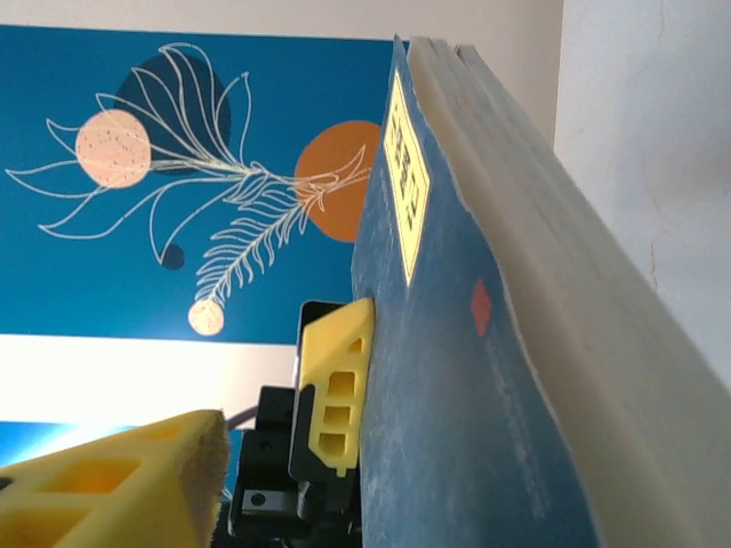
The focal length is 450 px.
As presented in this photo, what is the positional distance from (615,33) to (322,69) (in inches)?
13.57

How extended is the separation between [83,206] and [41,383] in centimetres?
25.6

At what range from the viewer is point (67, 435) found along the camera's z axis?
62.6cm

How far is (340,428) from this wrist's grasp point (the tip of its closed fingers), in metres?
0.080

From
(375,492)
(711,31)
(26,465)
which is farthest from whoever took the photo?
(711,31)

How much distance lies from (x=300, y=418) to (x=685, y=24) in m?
0.381

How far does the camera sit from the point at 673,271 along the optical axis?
0.323m

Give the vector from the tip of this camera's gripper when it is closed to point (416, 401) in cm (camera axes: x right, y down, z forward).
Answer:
(1.1, -0.3, 1.3)

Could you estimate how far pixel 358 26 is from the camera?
0.594 metres

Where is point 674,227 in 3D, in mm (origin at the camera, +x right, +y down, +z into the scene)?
(228, -32, 324)

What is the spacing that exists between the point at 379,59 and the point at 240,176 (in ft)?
0.797

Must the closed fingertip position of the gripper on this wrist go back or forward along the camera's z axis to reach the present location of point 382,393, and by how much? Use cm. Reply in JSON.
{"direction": "forward", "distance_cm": 4.7}

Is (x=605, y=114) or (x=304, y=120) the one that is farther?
(x=304, y=120)

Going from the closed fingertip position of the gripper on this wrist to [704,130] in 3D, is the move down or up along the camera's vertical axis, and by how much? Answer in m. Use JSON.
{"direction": "up", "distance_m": 0.130}

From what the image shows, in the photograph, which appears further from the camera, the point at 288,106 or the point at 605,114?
the point at 288,106

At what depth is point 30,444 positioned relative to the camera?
24.63 inches

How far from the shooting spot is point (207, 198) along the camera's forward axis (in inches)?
23.73

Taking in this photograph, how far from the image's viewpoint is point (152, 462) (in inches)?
2.70

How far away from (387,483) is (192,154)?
57.1 centimetres

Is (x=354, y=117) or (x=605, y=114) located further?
(x=354, y=117)

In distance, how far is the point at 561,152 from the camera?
1.694ft

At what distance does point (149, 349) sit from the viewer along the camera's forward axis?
0.618 meters

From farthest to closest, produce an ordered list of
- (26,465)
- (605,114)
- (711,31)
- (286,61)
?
(286,61) → (605,114) → (711,31) → (26,465)

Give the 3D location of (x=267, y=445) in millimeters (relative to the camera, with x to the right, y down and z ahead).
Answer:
(-42, 79, 202)

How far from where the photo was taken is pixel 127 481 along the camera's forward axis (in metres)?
0.065

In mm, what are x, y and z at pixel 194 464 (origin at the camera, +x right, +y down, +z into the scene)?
(-29, 33, 77)

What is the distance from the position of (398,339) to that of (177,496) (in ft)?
0.235
